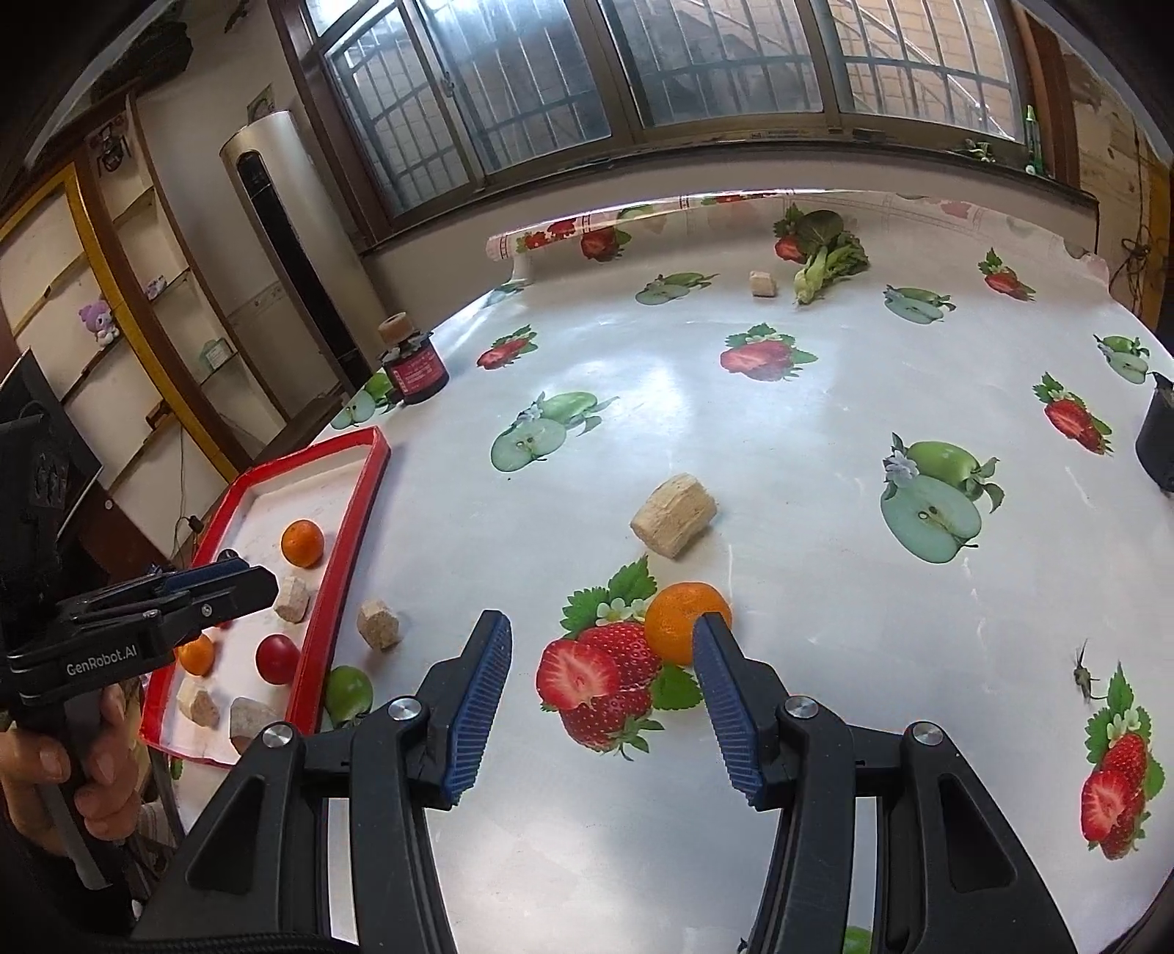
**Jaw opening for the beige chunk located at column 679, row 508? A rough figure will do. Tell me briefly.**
4 cm or so.

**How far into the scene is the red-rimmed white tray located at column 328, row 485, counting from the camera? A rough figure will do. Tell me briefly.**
Estimated at 37 cm.

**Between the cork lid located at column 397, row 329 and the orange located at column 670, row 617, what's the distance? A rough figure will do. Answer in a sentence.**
It comes to 38 cm.

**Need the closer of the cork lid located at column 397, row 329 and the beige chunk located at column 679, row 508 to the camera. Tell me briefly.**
The beige chunk, by the look of it.

